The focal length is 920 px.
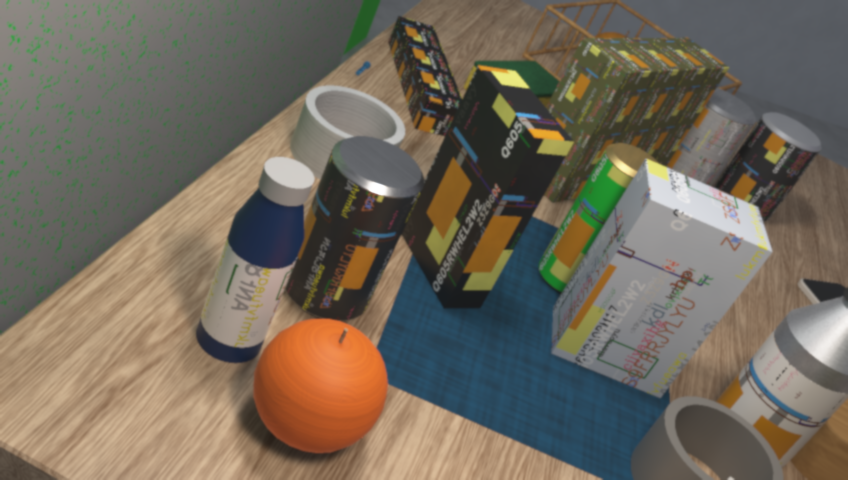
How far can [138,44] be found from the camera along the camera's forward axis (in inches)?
32.13

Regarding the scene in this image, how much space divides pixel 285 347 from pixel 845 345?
15.26 inches

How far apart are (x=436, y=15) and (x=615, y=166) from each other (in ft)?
1.79

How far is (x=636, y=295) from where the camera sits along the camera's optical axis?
69.0 cm

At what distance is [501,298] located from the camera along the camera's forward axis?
76.4 cm

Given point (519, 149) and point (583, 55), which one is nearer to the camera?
point (519, 149)

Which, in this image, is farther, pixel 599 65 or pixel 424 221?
pixel 599 65

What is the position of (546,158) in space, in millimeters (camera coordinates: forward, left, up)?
(652, -86, 58)

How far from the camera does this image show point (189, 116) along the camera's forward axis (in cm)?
101.8

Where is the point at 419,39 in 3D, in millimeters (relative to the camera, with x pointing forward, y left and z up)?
(1029, 5, 223)

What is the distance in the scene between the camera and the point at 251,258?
0.55 meters

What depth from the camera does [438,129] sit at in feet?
3.09

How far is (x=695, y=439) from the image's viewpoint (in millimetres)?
691

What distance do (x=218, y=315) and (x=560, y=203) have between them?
453 mm

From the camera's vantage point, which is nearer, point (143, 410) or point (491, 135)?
point (143, 410)

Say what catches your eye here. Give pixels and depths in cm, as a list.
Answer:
- box [658,279]: 67.9 cm

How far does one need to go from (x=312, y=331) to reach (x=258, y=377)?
4.1 cm

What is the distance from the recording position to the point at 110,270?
61.8 centimetres
